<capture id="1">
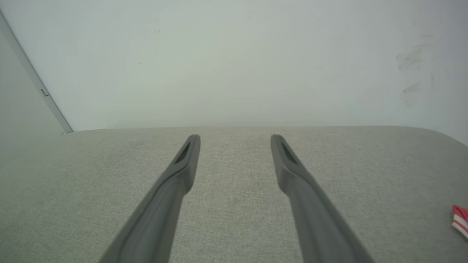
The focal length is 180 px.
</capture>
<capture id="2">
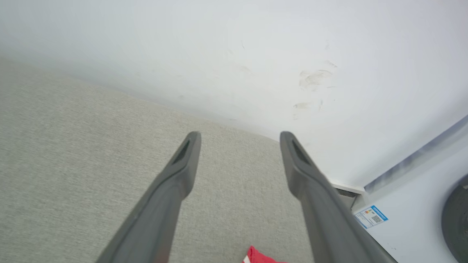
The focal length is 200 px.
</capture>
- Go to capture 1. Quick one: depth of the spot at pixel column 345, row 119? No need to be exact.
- ~586 mm
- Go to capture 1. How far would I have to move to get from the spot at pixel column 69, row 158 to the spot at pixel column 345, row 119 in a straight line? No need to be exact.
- ~786 mm
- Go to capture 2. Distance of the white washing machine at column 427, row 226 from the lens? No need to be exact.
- ~670 mm
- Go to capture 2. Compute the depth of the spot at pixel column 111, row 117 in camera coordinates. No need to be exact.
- ~342 mm
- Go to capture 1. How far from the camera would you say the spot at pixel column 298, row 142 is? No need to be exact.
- ~363 mm
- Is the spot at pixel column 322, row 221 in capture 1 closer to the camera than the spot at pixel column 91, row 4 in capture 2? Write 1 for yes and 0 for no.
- 1
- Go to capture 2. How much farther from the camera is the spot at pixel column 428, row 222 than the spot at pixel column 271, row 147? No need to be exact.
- ~217 mm
